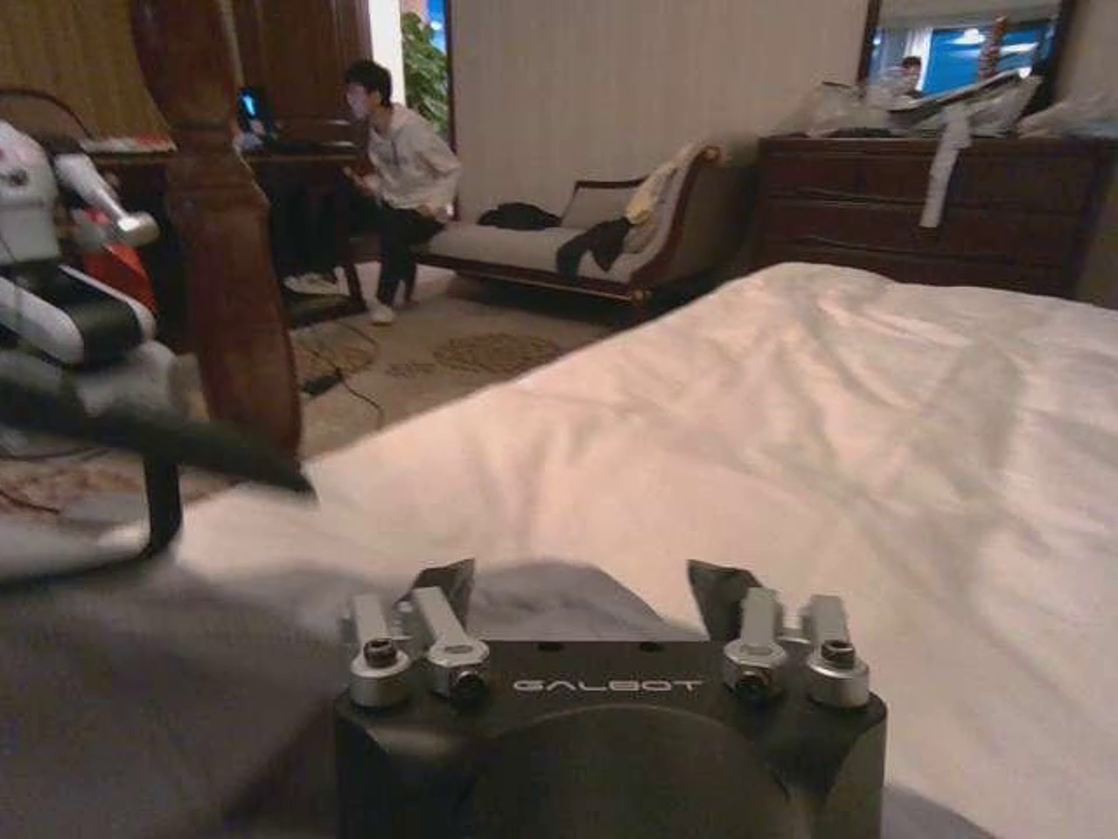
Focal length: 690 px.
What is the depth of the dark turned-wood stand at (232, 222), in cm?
62.8
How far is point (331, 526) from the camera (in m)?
0.489
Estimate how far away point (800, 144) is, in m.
2.659
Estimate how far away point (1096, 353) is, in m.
0.922
